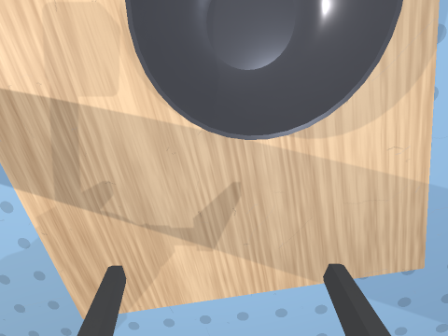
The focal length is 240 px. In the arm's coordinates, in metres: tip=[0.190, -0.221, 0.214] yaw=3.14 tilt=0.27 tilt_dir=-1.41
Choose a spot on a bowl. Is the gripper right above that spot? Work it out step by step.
Bowl: pixel (260, 58)
Going straight down, the gripper lands at: (219, 179)
Gap right in the picture ≈ 0.030 m
Gap up in the picture ≈ 0.101 m
Picture right, in the arm's axes = (cos(yaw), sin(yaw)) = (cos(3.14), sin(3.14)) = (-1.000, 0.002)
Picture up, in the arm's axes = (-sin(yaw), cos(yaw)) = (-0.002, -1.000)
Move = gap right × picture right + gap up × picture up = 0.030 × (-1.000, 0.002) + 0.101 × (-0.002, -1.000) = (-0.030, -0.101) m
Goal = tip + move = (0.190, -0.221) + (-0.030, -0.101) = (0.160, -0.322) m
Distance to move = √((-0.030)² + (-0.101)²) = 0.105 m
Lined up (within 0.02 m)? 0.105 ≥ 0.02, so no
